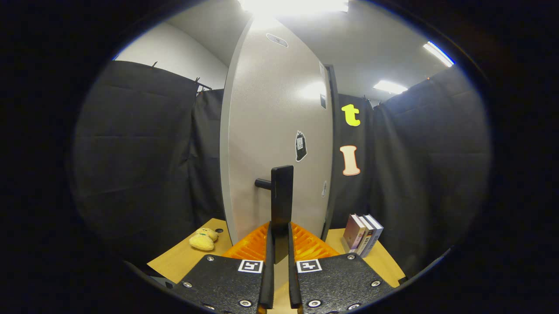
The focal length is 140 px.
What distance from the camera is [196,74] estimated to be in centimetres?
116.6

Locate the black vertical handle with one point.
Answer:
[282,198]

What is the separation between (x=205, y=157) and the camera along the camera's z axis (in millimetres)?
1030

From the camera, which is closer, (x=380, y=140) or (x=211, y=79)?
(x=380, y=140)

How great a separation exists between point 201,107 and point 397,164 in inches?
69.98

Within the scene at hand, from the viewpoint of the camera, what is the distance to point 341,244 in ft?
1.922

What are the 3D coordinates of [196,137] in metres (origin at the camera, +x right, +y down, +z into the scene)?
(-0.727, -0.246, 1.028)

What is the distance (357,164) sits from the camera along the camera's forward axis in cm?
122.0

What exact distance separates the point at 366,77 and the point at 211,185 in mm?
3293

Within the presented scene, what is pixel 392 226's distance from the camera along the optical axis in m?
0.749

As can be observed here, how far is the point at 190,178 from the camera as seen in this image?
0.994m

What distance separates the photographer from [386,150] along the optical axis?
1023 mm

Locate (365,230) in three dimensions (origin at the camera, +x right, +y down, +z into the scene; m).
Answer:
(0.356, 0.339, 0.478)

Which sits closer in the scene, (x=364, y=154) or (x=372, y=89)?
(x=364, y=154)

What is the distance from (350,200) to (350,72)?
261.1cm

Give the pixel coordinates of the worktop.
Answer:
[183,260]

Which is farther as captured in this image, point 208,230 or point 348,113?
point 348,113

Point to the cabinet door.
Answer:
(279,131)

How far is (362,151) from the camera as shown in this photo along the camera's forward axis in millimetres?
1237

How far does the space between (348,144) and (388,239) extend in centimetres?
105.8
